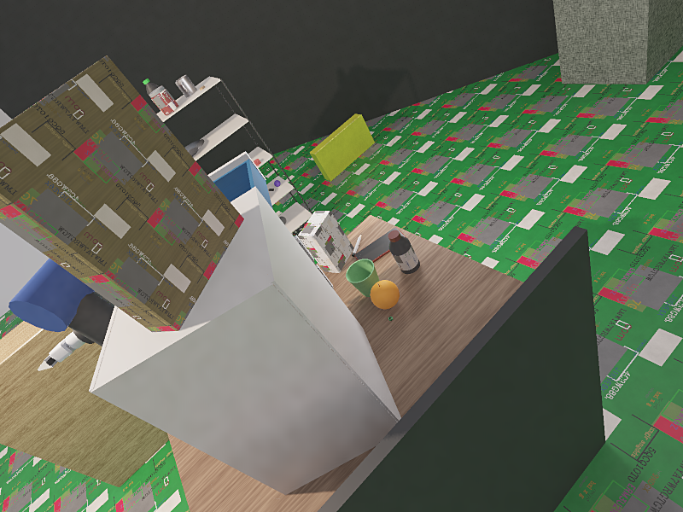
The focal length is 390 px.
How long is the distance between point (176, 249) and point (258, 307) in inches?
5.28

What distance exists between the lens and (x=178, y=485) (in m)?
1.783

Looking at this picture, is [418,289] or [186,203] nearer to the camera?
[186,203]

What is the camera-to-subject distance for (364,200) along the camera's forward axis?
266.4 cm

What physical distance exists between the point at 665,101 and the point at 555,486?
203.9cm

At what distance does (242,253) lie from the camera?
553mm

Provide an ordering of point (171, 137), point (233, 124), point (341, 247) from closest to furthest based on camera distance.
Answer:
1. point (171, 137)
2. point (341, 247)
3. point (233, 124)

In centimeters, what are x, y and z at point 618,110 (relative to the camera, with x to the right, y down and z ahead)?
(150.9, -79.3, 212.1)

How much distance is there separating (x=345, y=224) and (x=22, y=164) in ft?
7.336

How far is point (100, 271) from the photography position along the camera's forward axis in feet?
1.386

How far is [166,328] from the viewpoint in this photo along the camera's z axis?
1.632 feet

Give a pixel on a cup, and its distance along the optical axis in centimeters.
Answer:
(361,273), 105.2 centimeters

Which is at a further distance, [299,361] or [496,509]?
[496,509]

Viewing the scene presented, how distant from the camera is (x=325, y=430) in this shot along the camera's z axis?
68.1 cm

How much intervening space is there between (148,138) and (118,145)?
0.045 meters

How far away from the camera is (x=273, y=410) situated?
2.006ft

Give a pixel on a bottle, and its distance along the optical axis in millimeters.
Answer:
(403, 253), 973 millimeters

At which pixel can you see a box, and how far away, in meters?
(326, 241), 1.100 meters

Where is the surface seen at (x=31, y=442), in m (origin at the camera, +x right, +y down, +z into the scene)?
(-1.297, 0.780, 1.628)

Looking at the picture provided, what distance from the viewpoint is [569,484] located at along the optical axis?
1112mm
